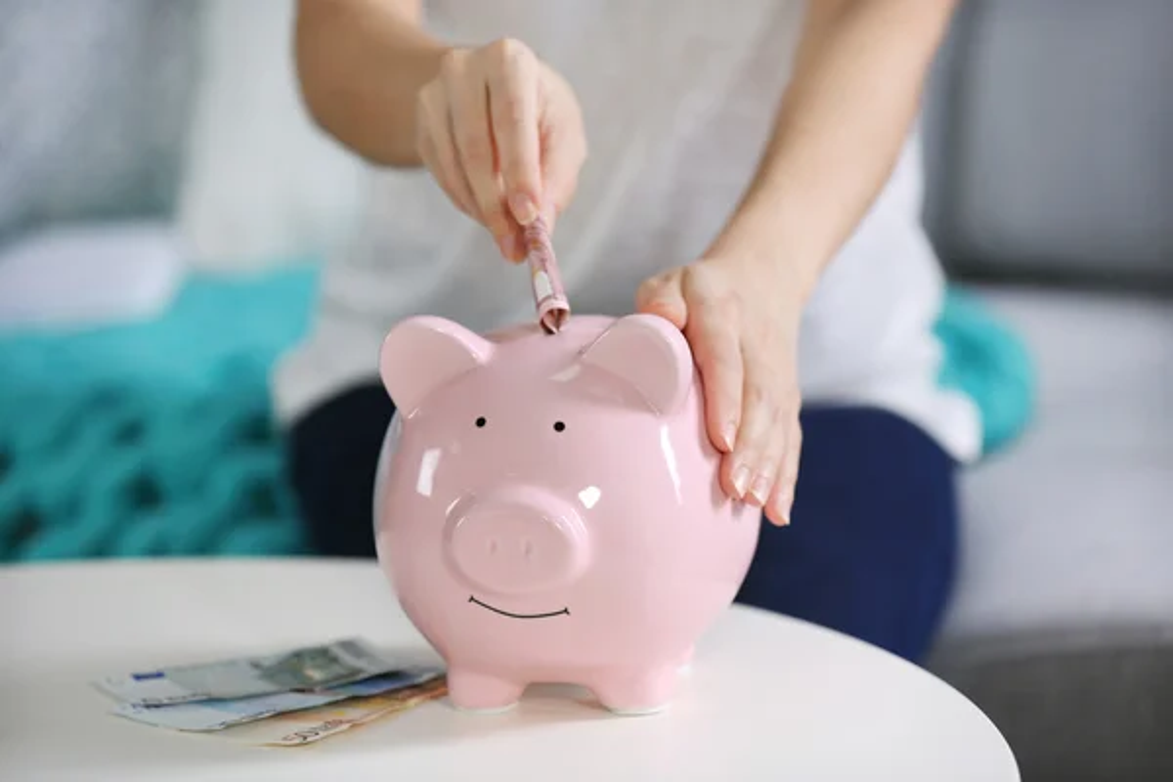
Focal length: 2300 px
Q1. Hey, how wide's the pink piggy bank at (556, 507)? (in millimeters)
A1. 193 mm

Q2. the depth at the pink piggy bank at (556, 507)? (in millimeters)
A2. 997 mm

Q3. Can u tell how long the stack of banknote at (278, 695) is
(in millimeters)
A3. 160 mm

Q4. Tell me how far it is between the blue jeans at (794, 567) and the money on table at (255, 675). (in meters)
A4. 0.371 m

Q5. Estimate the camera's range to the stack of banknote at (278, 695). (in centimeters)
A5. 107.6 cm

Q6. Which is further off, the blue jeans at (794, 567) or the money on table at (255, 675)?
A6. The blue jeans

